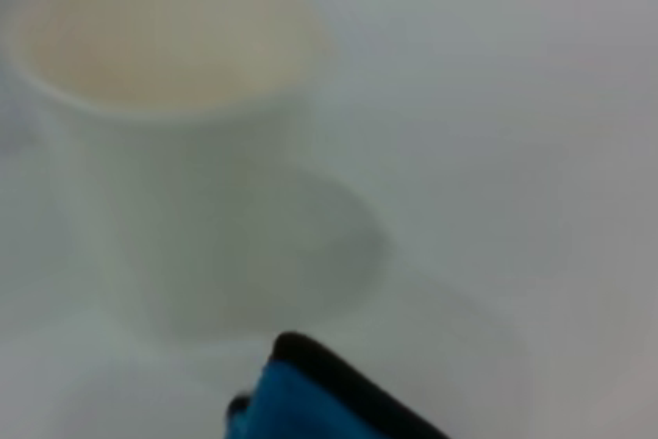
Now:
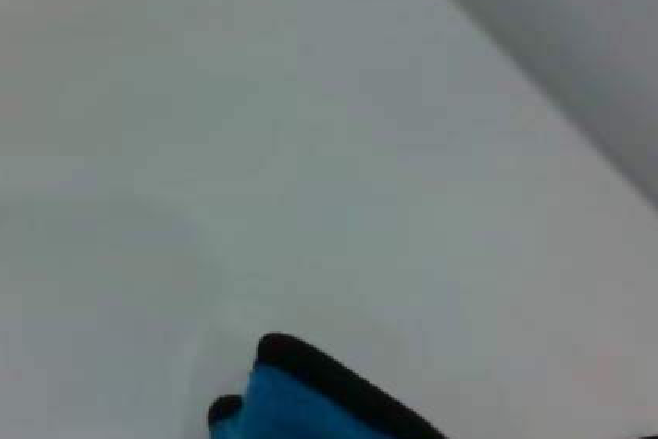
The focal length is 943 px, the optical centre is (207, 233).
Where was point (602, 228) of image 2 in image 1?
out of view
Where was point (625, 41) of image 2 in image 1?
out of view
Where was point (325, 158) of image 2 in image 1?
out of view
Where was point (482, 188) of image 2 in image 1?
out of view
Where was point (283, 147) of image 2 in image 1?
out of view
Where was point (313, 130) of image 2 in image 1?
out of view
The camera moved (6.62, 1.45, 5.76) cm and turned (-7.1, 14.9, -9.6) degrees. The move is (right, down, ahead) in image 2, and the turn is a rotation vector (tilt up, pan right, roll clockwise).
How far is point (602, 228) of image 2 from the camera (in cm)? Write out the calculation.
In image 1: out of view, so can't triangulate
Estimated depth: about 28.8 cm
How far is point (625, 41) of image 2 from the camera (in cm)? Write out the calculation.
In image 1: out of view, so can't triangulate
Estimated depth: about 33.6 cm
